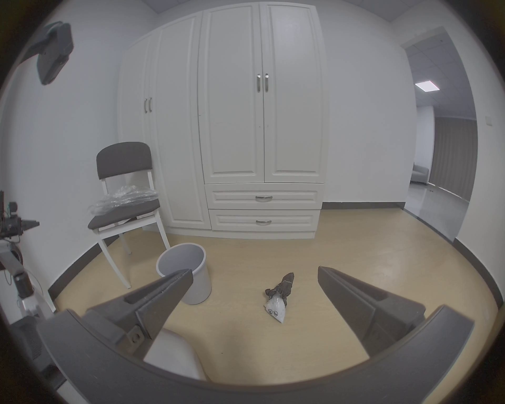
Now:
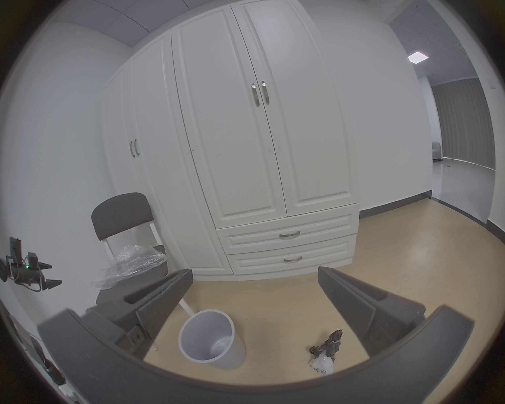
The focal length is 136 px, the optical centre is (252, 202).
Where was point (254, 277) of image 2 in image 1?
[228, 234]
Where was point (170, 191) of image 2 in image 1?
[172, 146]
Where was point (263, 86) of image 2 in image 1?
[266, 77]
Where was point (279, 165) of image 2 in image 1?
[265, 140]
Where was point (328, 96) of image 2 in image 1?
[315, 95]
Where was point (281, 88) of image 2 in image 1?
[279, 82]
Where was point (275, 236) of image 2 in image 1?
[251, 197]
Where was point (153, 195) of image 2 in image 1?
[156, 148]
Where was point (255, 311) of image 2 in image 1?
[224, 260]
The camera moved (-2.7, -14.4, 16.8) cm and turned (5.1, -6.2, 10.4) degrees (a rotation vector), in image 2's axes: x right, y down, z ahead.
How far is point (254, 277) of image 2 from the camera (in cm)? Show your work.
Match in image 1: (228, 234)
Lens distortion: too large to triangulate
Depth ≈ 85.3 cm
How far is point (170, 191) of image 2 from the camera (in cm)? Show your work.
Match in image 1: (172, 146)
Lens distortion: too large to triangulate
Depth ≈ 71.3 cm
